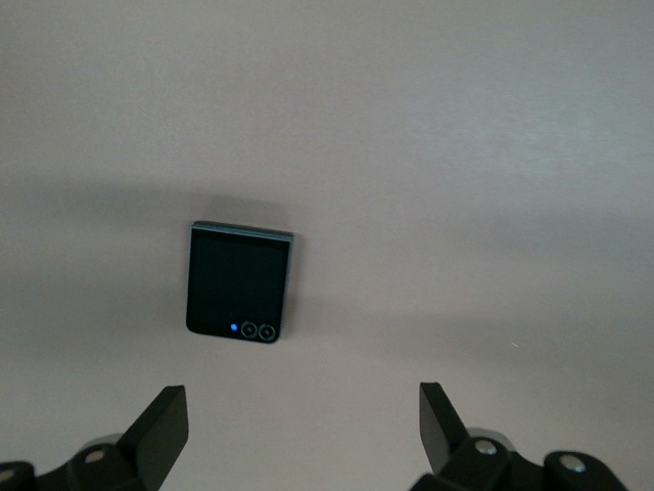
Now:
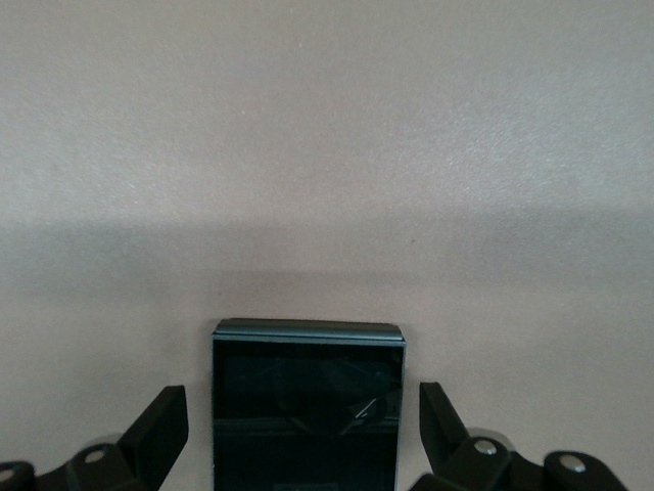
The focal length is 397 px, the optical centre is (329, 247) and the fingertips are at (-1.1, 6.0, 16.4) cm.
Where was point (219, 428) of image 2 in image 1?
[191, 280]
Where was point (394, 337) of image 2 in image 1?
[288, 237]
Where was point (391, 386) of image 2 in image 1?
[282, 263]
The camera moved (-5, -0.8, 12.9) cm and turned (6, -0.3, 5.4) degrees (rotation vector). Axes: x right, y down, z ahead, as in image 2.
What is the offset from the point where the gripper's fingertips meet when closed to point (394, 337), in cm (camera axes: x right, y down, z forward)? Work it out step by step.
Match in image 1: (288, 237)
Lens distortion: small
Without the rotation = (288, 237) rotated by (-6, 0.3, -5.4) degrees = (291, 282)
Shift in x = 291 - 394 = -103 px
Pixels from centre = 291 - 329 = -38 px
Depth = (focal length * move right - pixels from centre * move ahead) / shift = (397 * (-5) - (-38) * 12.9) / (-103) = (-1985 - (-490.2)) / (-103) = -1494.8 / (-103) = 14.5 cm
Right of the camera = (x - centre x) * depth / focal length = (394 - 329) * 14.5 / 397 = 2.4 cm
Down from the camera = (y - centre y) * depth / focal length = (337 - 247) * 14.5 / 397 = 3.3 cm
Offset = (right, down, depth) - fingertips = (2.4, 3.3, 14.5) - (-1.1, 6.0, 16.4) = (3.5, -2.7, -1.9) cm
If I closed now, would that point be between the fingertips? no
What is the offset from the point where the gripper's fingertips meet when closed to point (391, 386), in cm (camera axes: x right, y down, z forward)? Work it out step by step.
Match in image 1: (282, 263)
Lens distortion: small
Without the rotation = (282, 263) rotated by (-6, 0.3, -5.4) degrees = (287, 309)
Shift in x = 287 - 391 = -104 px
Pixels from centre = 287 - 329 = -42 px
Depth = (focal length * move right - pixels from centre * move ahead) / shift = (397 * (-5) - (-42) * 12.9) / (-104) = (-1985 - (-541.8)) / (-104) = -1443.2 / (-104) = 13.9 cm
Right of the camera = (x - centre x) * depth / focal length = (391 - 329) * 13.9 / 397 = 2.2 cm
Down from the camera = (y - centre y) * depth / focal length = (386 - 247) * 13.9 / 397 = 4.9 cm
Offset = (right, down, depth) - fingertips = (2.2, 4.9, 13.9) - (-1.1, 6.0, 16.4) = (3.3, -1.1, -2.5) cm
If I closed now, would that point be between the fingertips? maybe
